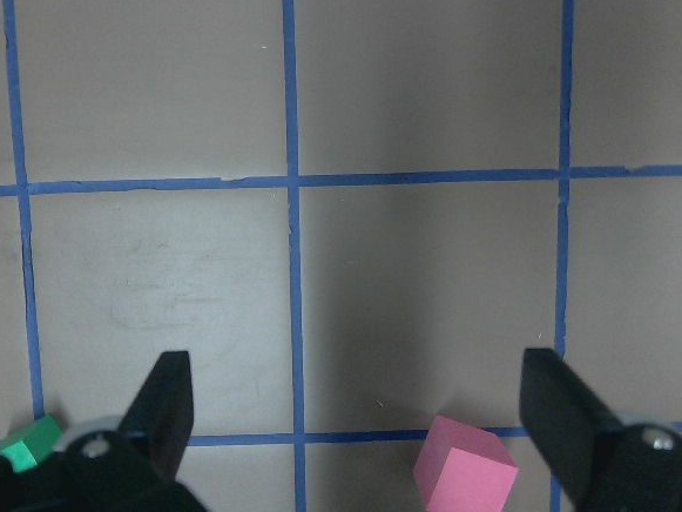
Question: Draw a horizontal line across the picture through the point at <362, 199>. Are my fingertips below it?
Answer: Yes.

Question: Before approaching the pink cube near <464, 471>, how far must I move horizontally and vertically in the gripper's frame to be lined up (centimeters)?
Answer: Go 10.3cm right and 21.3cm down.

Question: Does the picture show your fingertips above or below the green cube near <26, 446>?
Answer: The fingertips appear above the green cube near <26, 446> in the picture.

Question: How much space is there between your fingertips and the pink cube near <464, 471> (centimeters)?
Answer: The gap is 34.3cm.

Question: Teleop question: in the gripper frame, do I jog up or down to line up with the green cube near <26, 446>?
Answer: Shift down.

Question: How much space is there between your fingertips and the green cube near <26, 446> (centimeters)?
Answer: The gap is 41.0cm.

